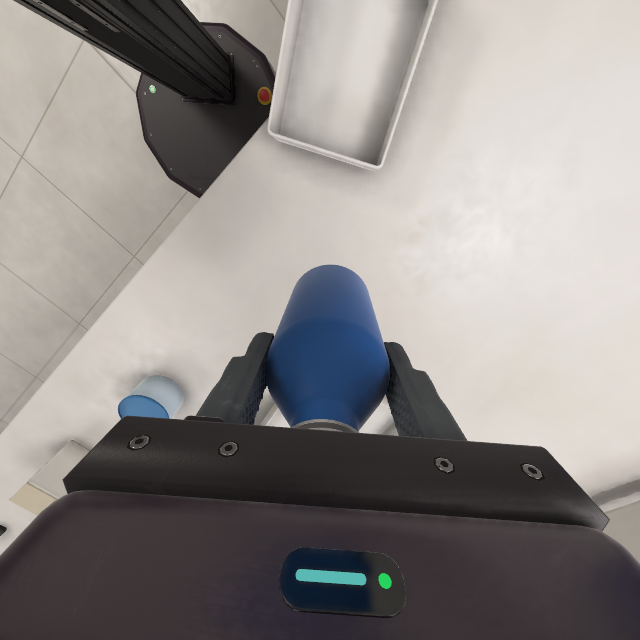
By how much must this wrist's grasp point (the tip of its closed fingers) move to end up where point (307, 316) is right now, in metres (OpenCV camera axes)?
(-0.010, -0.020, -0.029)

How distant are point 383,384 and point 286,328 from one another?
5.1 centimetres

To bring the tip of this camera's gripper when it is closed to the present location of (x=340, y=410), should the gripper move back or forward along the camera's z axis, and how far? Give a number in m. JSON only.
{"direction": "back", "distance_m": 0.060}

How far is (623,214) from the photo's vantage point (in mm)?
444

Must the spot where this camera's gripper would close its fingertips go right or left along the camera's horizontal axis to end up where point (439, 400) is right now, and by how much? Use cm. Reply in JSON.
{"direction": "right", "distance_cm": 4.2}

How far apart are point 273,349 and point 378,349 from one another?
0.157ft

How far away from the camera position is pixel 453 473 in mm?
65

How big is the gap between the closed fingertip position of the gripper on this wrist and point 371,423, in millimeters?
550

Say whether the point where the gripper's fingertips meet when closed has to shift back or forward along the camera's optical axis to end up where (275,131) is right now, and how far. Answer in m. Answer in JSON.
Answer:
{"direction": "forward", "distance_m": 0.238}

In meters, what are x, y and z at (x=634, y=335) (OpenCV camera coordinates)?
(0.585, 0.029, 0.529)

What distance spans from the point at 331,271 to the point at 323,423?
4.87 inches

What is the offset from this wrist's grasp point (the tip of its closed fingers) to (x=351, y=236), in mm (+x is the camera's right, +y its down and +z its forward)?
(49, -160, 318)

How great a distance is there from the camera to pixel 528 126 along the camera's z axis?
0.402 meters

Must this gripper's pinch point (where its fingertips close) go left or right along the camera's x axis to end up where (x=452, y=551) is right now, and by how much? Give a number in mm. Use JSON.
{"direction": "right", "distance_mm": 18}

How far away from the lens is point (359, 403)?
4.39 inches

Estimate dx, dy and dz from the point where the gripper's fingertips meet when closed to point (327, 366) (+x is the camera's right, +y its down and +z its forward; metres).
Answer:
(-0.001, 0.000, -0.049)

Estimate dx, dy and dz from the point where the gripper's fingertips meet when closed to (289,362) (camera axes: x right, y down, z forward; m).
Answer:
(-0.017, -0.001, -0.042)

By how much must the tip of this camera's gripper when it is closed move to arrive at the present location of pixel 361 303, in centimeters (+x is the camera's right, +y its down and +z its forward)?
(1.9, -2.8, -0.4)

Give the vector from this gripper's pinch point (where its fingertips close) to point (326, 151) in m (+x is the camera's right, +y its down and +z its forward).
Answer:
(0.004, -0.242, 0.215)

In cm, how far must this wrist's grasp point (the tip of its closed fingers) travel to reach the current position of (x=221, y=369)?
51.0
